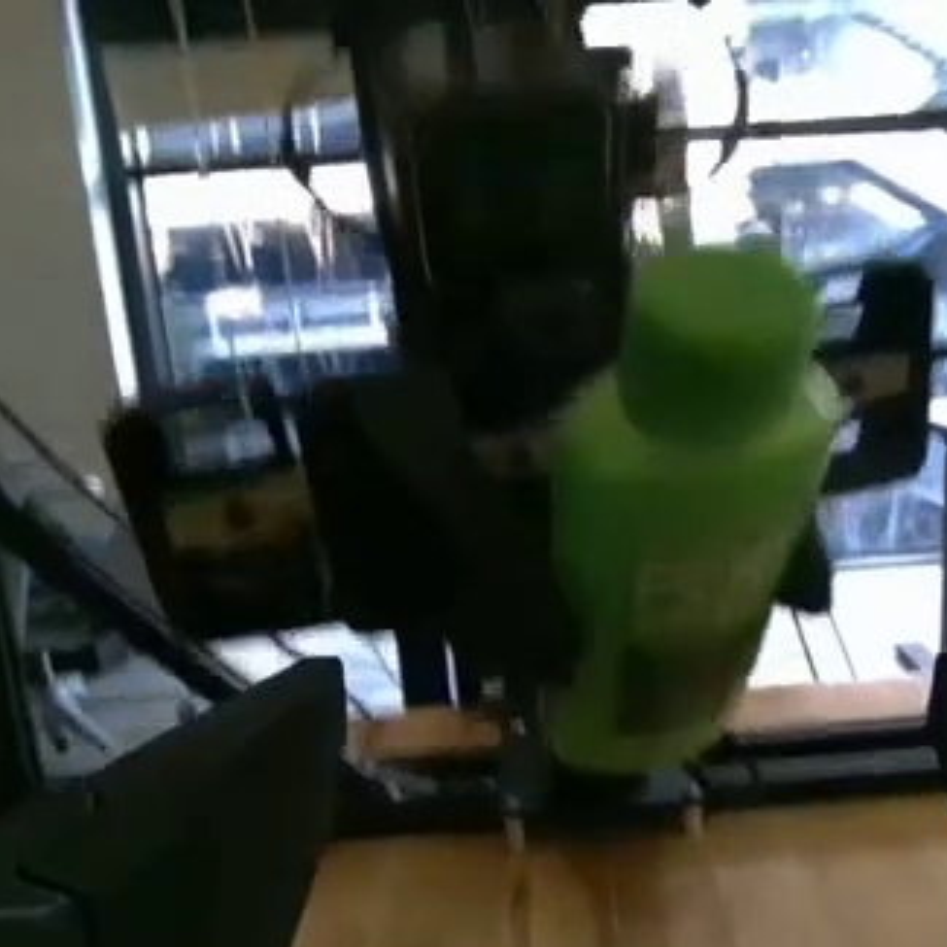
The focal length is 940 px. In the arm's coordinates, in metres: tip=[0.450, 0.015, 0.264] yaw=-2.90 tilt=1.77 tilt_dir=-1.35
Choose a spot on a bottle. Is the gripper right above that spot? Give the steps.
Bottle: pixel (692, 525)
Spot straight below the gripper: (657, 682)
Gap right in the picture ≈ 0.007 m
Gap up in the picture ≈ 0.010 m
Picture right, in the arm's axes = (cos(yaw), sin(yaw)) = (cos(-2.90), sin(-2.90)) = (-0.971, -0.239)
Picture up, in the arm's axes = (-sin(yaw), cos(yaw)) = (0.239, -0.971)
Move = gap right × picture right + gap up × picture up = 0.007 × (-0.971, -0.239) + 0.010 × (0.239, -0.971) = (-0.004, -0.011) m
Target = tip + move = (0.450, 0.015) + (-0.004, -0.011) = (0.446, 0.004) m
Length of the move = √((-0.004)² + (-0.011)²) = 0.012 m
Lined up (within 0.02 m)? 0.012 < 0.02, so yes
